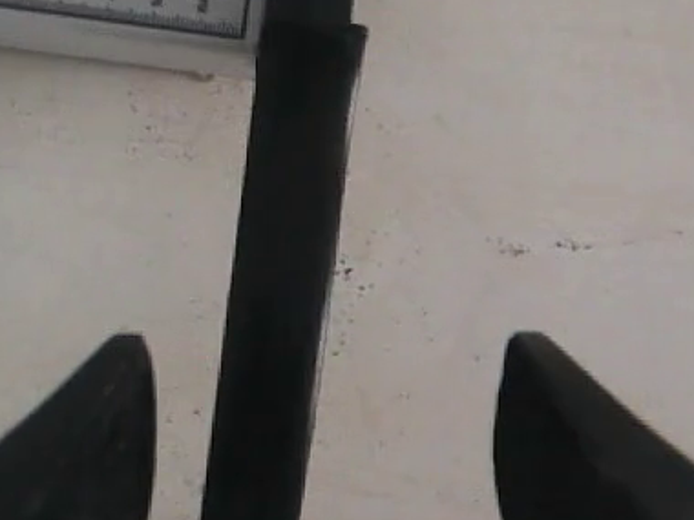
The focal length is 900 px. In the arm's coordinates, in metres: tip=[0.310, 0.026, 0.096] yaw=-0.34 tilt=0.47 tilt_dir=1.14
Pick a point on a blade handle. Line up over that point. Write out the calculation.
Blade handle: pixel (283, 307)
Going straight down, the gripper lands at: (329, 395)
Offset right in the picture ≈ -0.007 m
Offset up in the picture ≈ 0.013 m
Picture right, in the arm's axes = (cos(yaw), sin(yaw)) = (cos(-0.34), sin(-0.34)) = (0.943, -0.333)
Picture up, in the arm's axes = (-sin(yaw), cos(yaw)) = (0.333, 0.943)
Move = offset right × picture right + offset up × picture up = -0.007 × (0.943, -0.333) + 0.013 × (0.333, 0.943) = (-0.002, 0.015) m
Goal = tip + move = (0.310, 0.026) + (-0.002, 0.015) = (0.308, 0.041) m
Distance to move = √((-0.002)² + 0.015²) = 0.015 m
Lined up before the move (within 0.02 m)? 0.015 < 0.02, so yes
